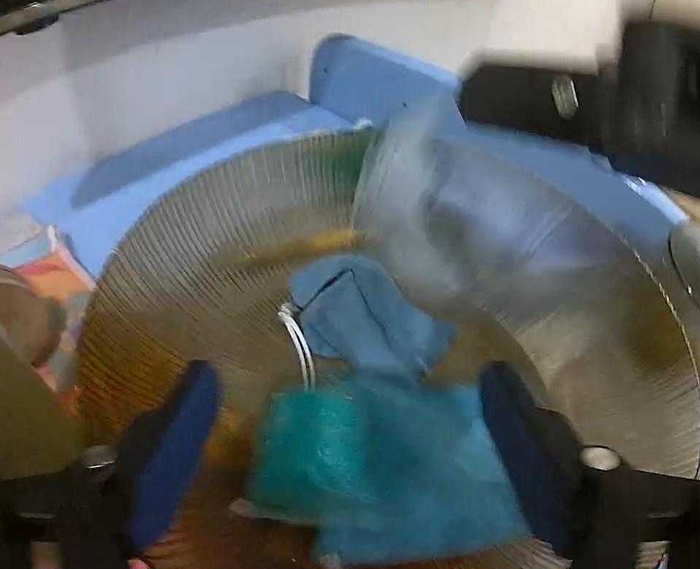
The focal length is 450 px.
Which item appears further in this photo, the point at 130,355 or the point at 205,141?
the point at 205,141

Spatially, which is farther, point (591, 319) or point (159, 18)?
point (159, 18)

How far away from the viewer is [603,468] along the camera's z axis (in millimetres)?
68

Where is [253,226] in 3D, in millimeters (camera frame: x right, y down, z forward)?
(-54, -32, 245)

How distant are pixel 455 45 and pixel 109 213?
59.7 cm

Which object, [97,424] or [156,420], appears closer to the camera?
[156,420]

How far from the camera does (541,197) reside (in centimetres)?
26.3

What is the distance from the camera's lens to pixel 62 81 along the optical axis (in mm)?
268

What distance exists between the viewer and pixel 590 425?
8.03 inches

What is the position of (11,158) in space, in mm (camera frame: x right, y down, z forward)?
(-267, -93, 268)

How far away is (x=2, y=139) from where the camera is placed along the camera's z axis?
0.254m

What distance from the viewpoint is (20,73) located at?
236 millimetres

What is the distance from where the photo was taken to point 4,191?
27.8 cm

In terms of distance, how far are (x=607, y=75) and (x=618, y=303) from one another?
0.188 metres

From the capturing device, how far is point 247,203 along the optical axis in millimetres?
239

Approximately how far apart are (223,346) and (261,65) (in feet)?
1.041
